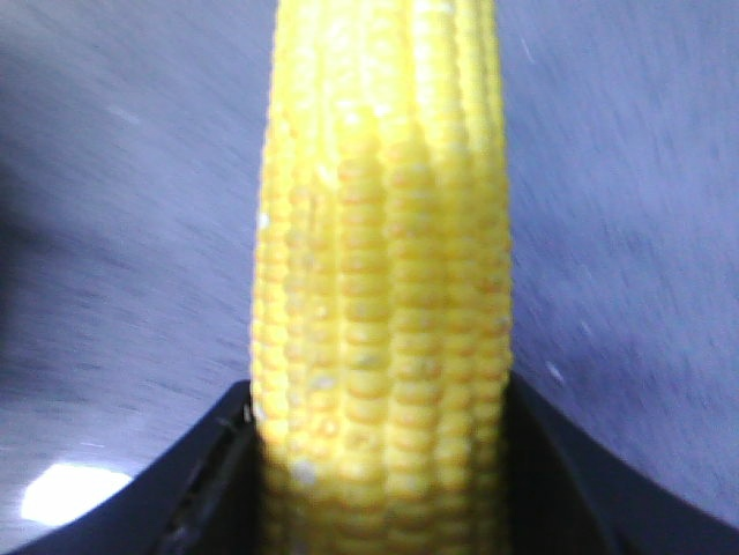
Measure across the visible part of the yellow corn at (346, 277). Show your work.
True size ~ 4.4 cm
Edge pixels: (255, 277), (508, 277)
Size in the image = 508 - 255 = 253 px
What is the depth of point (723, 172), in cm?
29.1
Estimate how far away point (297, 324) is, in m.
0.089
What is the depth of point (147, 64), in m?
0.298
